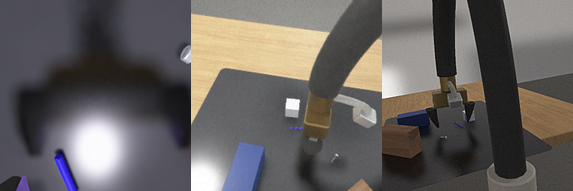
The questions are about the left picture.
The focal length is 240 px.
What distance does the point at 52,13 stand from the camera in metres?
0.097

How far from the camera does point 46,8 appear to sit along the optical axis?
0.315 ft

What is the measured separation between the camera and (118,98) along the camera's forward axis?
4.38 inches

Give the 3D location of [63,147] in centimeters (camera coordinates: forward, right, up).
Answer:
(12.3, -1.6, -2.6)

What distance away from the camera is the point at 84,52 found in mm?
103

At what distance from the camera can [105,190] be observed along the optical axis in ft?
0.440

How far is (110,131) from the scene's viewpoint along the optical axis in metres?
0.118

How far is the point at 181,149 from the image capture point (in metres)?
0.122

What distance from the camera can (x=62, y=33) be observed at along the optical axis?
100 mm

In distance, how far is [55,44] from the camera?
10.2 cm
